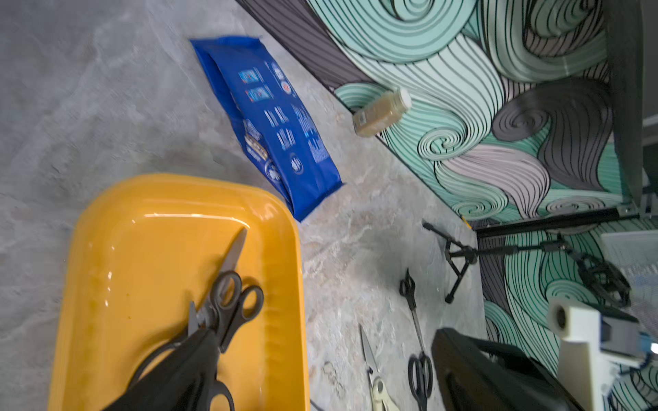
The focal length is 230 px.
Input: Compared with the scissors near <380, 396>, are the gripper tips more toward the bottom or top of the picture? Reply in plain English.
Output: The gripper tips are nearer the top of the picture than the scissors near <380, 396>.
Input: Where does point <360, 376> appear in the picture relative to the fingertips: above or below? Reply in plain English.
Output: Point <360, 376> appears below the fingertips in the picture.
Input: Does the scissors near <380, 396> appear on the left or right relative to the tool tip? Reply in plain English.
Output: In this image, the scissors near <380, 396> sits on the gripper's right.
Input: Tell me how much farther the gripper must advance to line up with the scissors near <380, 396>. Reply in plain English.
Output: The forward offset of the scissors near <380, 396> from the gripper's fingertips along the approach axis is 0.132 metres.
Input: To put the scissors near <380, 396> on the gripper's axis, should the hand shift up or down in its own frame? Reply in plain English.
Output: For pointing at the scissors near <380, 396>, the required vertical shift in the end effector's frame is down.
